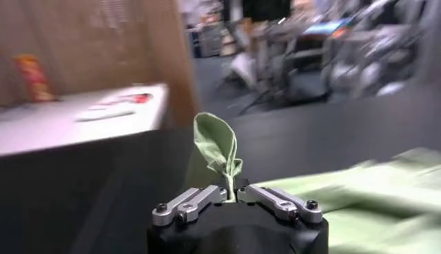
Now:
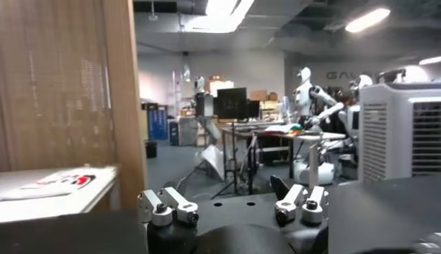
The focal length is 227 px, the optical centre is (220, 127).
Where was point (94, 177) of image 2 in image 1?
[149, 95]
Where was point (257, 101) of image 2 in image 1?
out of view
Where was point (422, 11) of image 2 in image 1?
out of view
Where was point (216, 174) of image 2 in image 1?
[246, 84]
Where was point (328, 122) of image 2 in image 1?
[380, 14]
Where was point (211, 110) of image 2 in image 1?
[241, 13]
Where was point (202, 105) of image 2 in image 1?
[230, 8]
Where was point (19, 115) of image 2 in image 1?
[57, 38]
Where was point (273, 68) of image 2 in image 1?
out of view
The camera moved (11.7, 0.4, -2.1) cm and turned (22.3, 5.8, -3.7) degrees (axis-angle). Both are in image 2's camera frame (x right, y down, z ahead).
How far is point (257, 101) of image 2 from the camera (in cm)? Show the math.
Match in image 1: out of view, so can't triangulate
Estimated depth ≈ 423.5 cm
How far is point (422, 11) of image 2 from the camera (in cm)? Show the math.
Match in image 1: out of view, so can't triangulate
Estimated depth ≈ 629.8 cm
